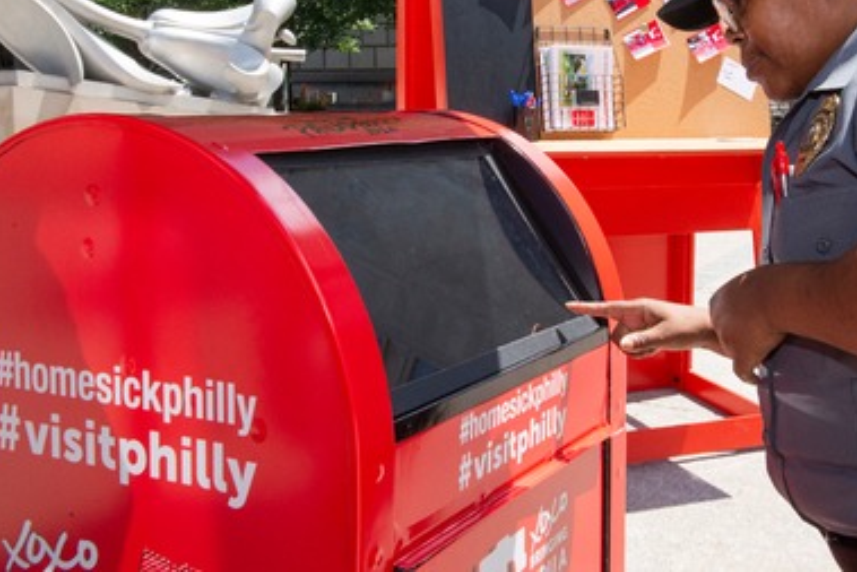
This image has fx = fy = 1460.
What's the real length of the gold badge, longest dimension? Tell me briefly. Looks like 0.09 metres.
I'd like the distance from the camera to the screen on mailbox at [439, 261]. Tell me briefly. Roughly 1.84 metres.
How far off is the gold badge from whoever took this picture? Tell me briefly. 1.53 metres from the camera.
